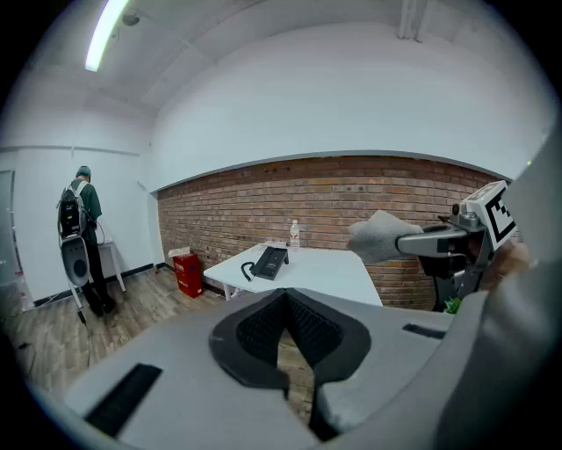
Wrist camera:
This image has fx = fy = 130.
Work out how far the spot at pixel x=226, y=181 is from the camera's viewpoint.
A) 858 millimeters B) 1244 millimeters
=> B
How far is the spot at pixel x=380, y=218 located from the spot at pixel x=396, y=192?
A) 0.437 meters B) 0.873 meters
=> B
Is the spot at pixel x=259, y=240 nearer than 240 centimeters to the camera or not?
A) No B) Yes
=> B
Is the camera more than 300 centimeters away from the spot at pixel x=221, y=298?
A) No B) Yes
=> A
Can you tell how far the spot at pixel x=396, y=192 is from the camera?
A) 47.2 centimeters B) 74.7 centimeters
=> B
